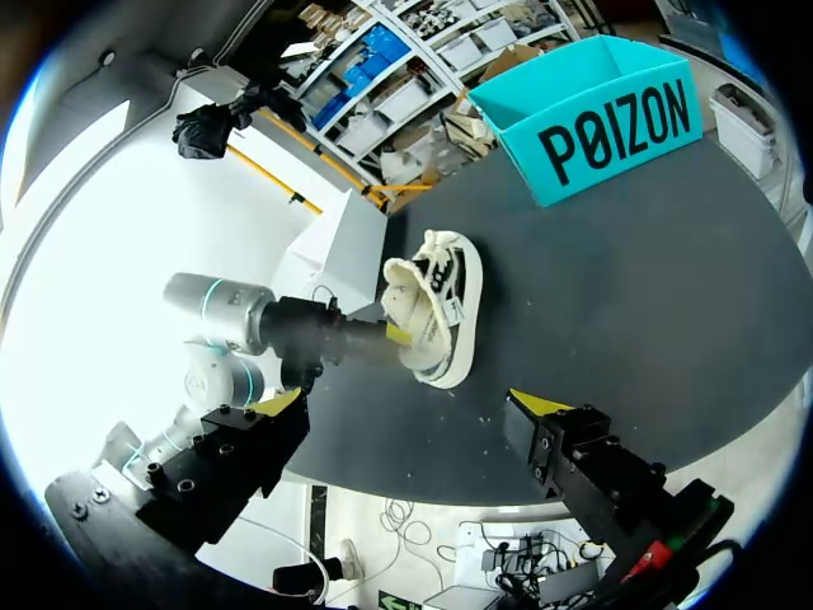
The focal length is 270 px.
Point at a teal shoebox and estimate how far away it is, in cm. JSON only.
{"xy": [582, 113], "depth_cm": 23.4}
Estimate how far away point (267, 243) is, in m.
1.687
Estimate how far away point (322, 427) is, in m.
0.513
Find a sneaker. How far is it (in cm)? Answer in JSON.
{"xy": [441, 311], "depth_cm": 33.9}
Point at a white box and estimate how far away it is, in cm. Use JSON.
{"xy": [410, 95], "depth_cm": 166.2}
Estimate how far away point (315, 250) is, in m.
0.862
